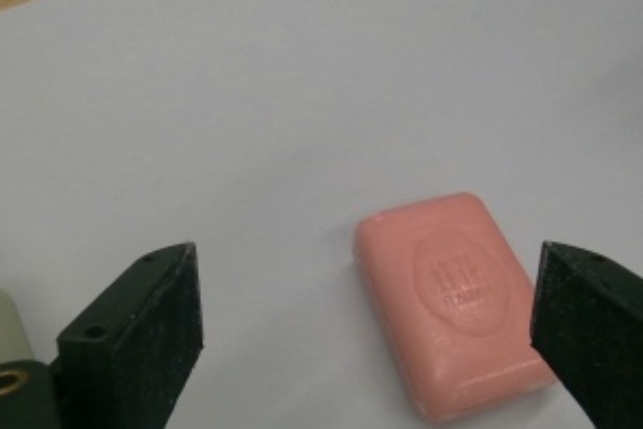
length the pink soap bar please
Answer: around 7.5 centimetres
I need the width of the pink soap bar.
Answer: I'd put it at 5.2 centimetres.
